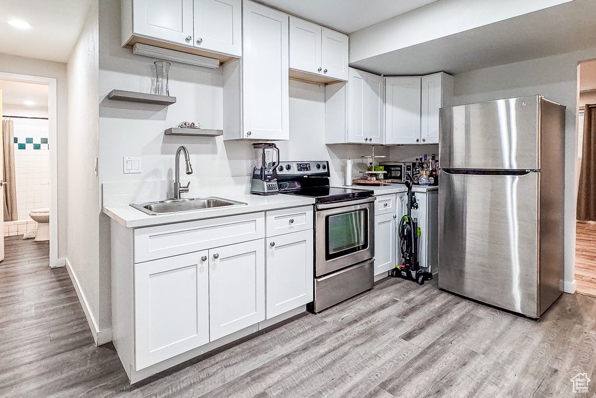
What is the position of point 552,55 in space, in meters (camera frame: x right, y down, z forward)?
(2.30, -1.29, 3.14)

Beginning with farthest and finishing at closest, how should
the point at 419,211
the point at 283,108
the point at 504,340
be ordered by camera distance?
the point at 419,211 → the point at 283,108 → the point at 504,340

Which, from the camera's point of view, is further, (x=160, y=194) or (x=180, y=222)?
(x=160, y=194)

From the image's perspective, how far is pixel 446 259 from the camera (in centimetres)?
312

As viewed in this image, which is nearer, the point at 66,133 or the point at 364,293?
the point at 364,293

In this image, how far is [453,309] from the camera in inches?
111

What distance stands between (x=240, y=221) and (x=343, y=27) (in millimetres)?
2125

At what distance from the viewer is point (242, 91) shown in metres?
2.59

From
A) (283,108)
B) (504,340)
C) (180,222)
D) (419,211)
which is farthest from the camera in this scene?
(419,211)

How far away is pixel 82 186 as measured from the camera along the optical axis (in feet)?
9.41

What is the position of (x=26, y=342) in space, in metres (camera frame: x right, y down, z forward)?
(-1.82, 0.96, 2.33)

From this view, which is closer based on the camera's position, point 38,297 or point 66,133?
point 38,297

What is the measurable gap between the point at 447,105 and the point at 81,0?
11.3 ft

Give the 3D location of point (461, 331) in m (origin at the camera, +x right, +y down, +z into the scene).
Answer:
(1.16, 0.94, 2.47)

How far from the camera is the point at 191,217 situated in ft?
6.41

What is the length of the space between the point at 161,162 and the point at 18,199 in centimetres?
521

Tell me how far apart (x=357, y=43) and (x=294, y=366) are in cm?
281

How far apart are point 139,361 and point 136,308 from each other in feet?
0.97

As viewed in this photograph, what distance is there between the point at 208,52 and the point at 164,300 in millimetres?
1679

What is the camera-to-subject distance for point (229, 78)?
8.84ft

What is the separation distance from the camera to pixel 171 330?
6.40 ft

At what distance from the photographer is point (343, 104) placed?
3475 mm

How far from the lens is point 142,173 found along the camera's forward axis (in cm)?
240
